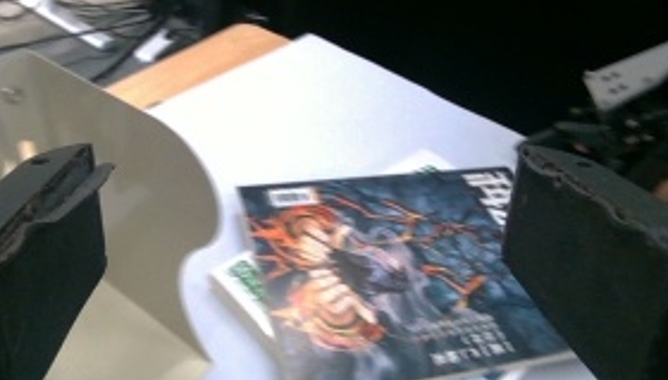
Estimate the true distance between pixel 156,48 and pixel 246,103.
approximately 58.5 inches
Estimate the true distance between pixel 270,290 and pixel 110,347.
approximately 4.4 inches
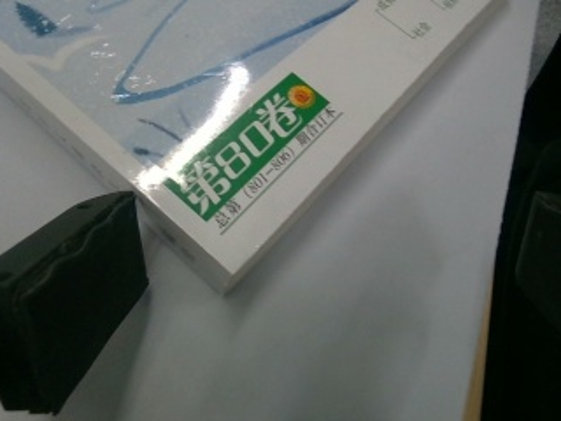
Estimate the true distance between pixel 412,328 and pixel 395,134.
approximately 2.8 inches
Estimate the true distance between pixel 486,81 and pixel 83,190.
approximately 6.3 inches
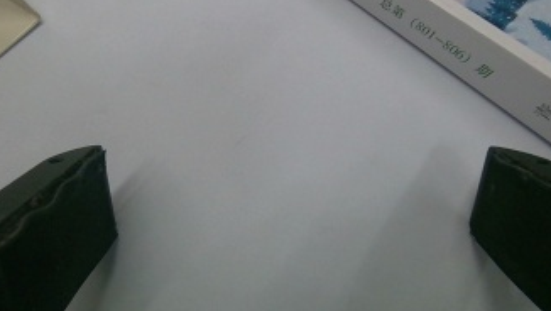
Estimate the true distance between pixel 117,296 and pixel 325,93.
approximately 3.1 inches
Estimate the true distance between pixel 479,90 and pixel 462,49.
approximately 0.6 inches
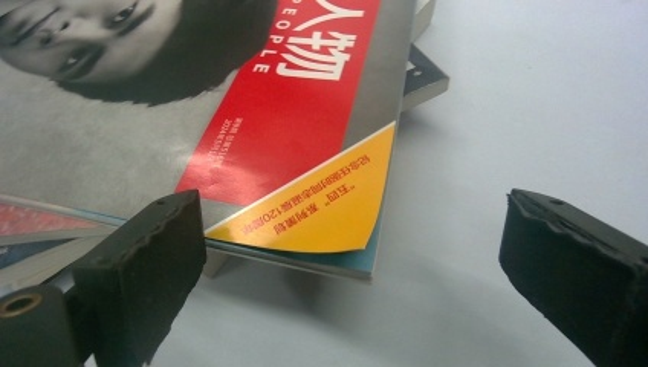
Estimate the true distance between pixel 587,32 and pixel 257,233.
approximately 8.2 inches
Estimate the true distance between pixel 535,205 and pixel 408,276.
approximately 2.1 inches
